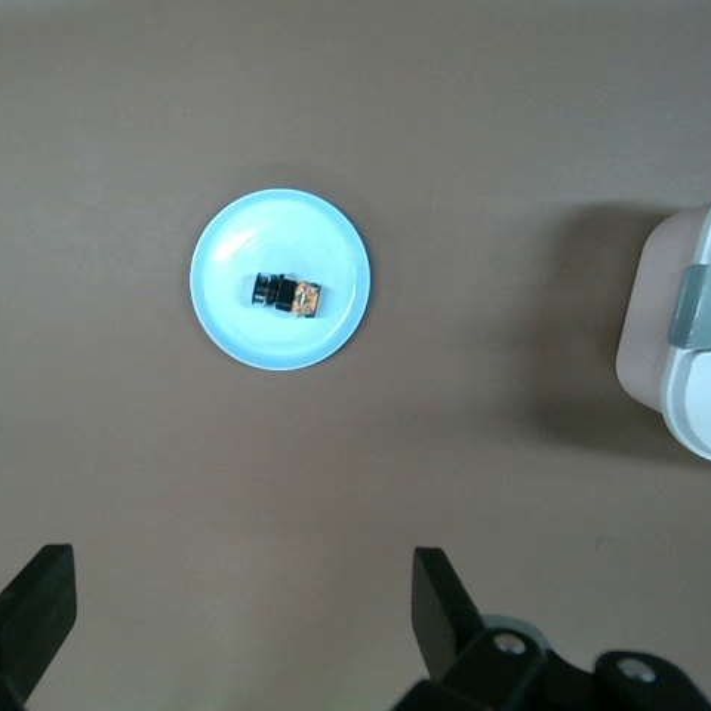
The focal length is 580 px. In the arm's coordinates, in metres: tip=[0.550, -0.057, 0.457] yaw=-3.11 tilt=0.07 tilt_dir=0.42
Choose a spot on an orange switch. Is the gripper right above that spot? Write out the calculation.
Orange switch: at (288, 294)
Going straight down, the gripper lands at: (300, 369)
Gap right in the picture: about -0.010 m
Gap up in the picture: about 0.081 m
Picture right, in the arm's axes = (cos(yaw), sin(yaw)) = (cos(-3.11), sin(-3.11)) = (-1.000, -0.032)
Picture up, in the arm's axes = (-sin(yaw), cos(yaw)) = (0.032, -1.000)
Move = gap right * picture right + gap up * picture up = -0.010 * (-1.000, -0.032) + 0.081 * (0.032, -1.000) = (0.013, -0.081) m
Goal = tip + move = (0.550, -0.057) + (0.013, -0.081) = (0.563, -0.138) m
Distance to move = sqrt(0.013^2 + (-0.081)^2) = 0.082 m
Lined up (within 0.02 m)? 0.082 >= 0.02, so no
